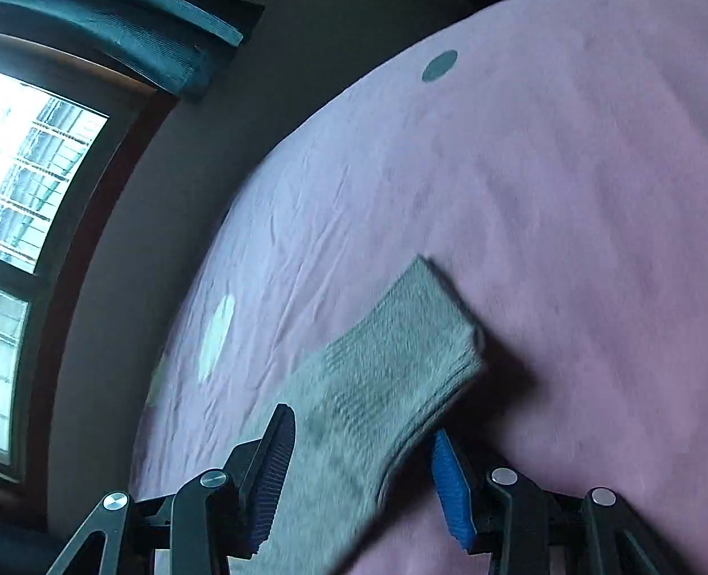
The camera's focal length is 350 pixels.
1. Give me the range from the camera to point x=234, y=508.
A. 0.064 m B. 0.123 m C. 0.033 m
A.
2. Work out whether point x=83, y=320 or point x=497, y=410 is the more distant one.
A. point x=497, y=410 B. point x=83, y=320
B.
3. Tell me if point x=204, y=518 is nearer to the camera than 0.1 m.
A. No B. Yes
B.
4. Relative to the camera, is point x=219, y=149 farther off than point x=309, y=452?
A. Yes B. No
A.
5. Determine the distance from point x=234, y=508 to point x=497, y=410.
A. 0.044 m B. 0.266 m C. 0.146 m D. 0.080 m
D.
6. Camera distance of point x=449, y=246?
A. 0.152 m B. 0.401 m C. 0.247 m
A.
